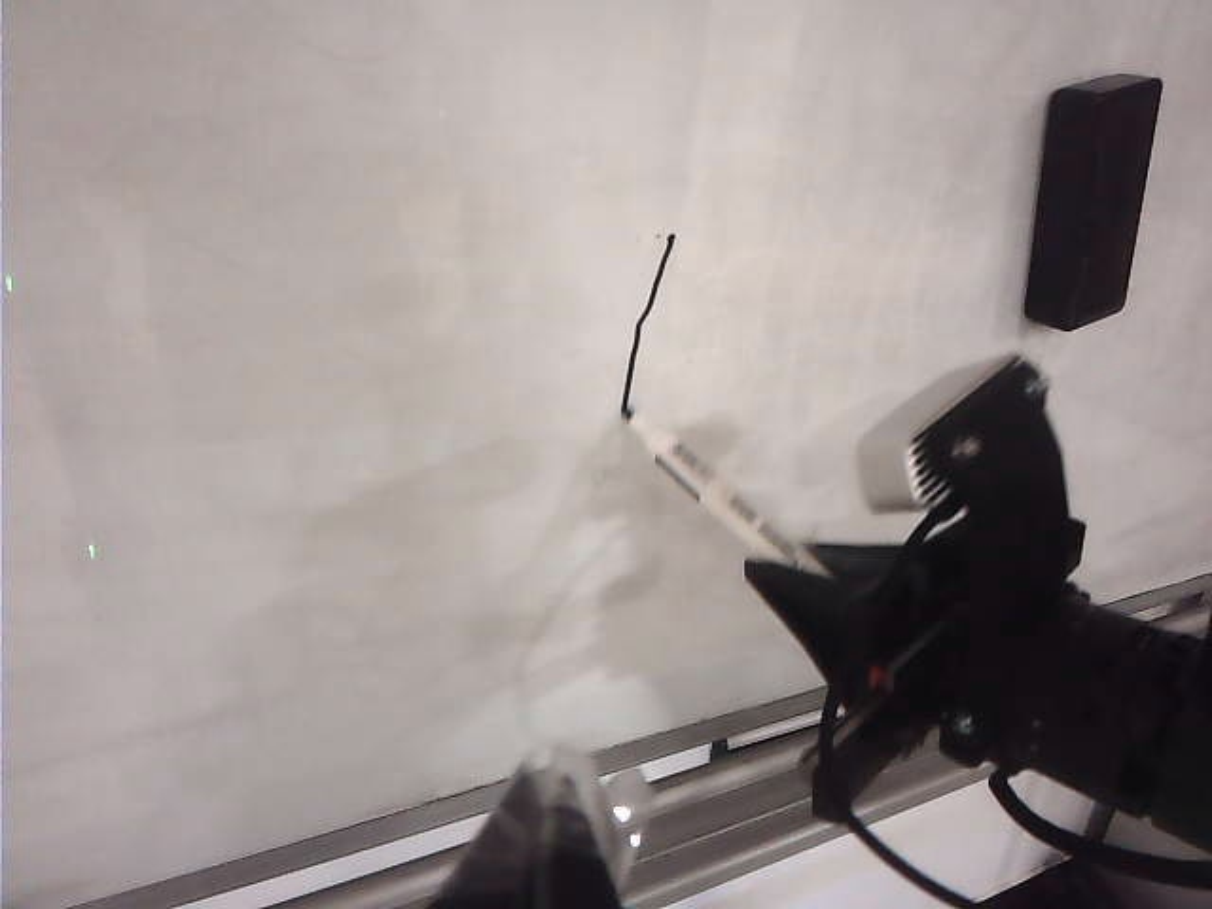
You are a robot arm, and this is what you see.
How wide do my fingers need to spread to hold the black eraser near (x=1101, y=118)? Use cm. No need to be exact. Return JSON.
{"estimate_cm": 6}
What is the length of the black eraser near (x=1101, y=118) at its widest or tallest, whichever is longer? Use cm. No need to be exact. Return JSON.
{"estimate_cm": 13}
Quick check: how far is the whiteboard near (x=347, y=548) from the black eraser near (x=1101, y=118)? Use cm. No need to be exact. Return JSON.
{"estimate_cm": 40}
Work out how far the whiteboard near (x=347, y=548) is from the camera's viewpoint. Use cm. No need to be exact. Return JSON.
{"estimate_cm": 36}
